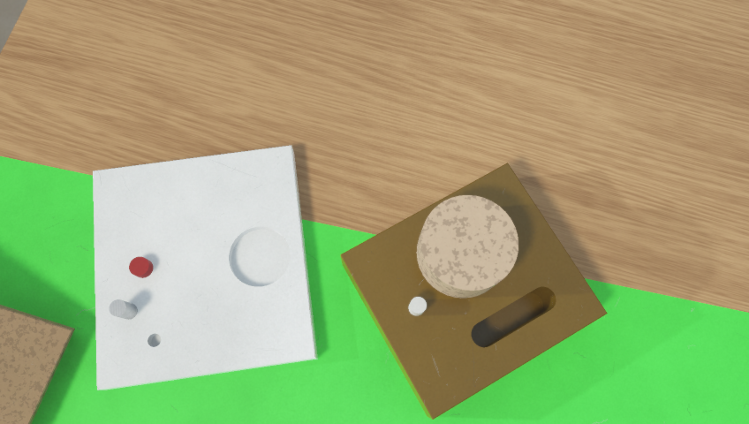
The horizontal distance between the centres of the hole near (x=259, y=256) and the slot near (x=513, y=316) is 0.122 meters.
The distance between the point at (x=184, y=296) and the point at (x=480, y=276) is 0.140 meters.
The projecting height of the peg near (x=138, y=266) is 0.006 meters.
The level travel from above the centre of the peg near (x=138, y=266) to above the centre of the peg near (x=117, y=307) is 0.021 meters.
